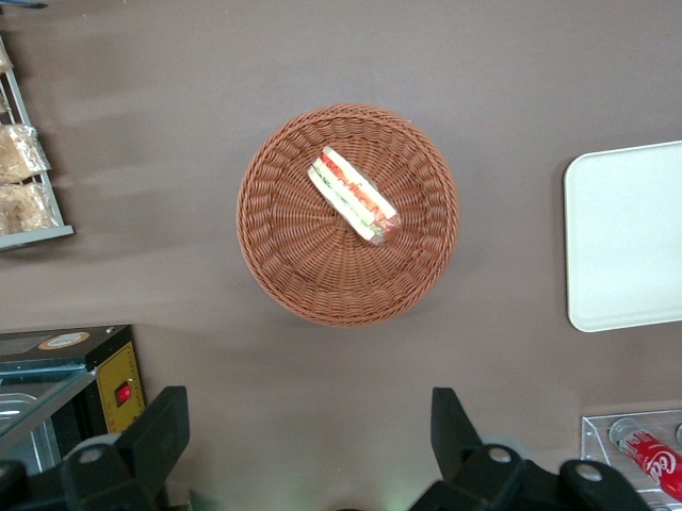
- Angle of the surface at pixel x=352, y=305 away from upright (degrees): 40
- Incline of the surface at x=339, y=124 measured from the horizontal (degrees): 62
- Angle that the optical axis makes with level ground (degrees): 79
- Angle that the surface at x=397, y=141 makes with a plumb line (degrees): 29
